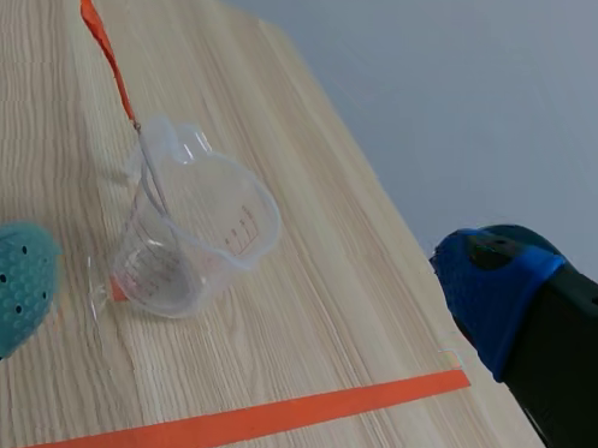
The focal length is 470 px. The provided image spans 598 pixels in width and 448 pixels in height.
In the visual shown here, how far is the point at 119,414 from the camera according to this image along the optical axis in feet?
0.84

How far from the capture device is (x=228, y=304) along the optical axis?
1.156ft

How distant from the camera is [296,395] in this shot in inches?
13.12

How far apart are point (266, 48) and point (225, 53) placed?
0.386 feet

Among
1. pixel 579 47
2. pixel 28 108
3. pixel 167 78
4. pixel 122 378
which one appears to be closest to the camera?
pixel 122 378

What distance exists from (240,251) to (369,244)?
0.24 meters

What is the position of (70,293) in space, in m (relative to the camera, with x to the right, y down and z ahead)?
(-0.141, 0.043, 0.285)

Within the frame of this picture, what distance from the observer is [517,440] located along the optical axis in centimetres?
44.9

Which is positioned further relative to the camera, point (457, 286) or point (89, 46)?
point (89, 46)

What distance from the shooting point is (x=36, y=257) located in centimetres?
9.9

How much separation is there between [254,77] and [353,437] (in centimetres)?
47.5

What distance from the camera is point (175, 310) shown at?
0.987ft

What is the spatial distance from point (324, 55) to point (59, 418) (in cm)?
95.4

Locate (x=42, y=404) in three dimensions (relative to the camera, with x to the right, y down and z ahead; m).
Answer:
(-0.132, 0.093, 0.237)

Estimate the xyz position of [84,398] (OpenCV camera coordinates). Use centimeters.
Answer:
(-11.7, 9.5, 25.1)

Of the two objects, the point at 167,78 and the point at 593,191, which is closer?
the point at 167,78

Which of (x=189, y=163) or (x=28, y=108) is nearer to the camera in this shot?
(x=189, y=163)

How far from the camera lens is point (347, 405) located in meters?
0.35

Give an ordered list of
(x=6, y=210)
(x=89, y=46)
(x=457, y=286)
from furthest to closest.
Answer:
(x=89, y=46) > (x=6, y=210) > (x=457, y=286)

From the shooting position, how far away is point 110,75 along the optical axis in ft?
1.50

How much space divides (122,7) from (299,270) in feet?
1.27

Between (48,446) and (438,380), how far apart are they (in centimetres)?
33.2

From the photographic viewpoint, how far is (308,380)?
1.144 feet
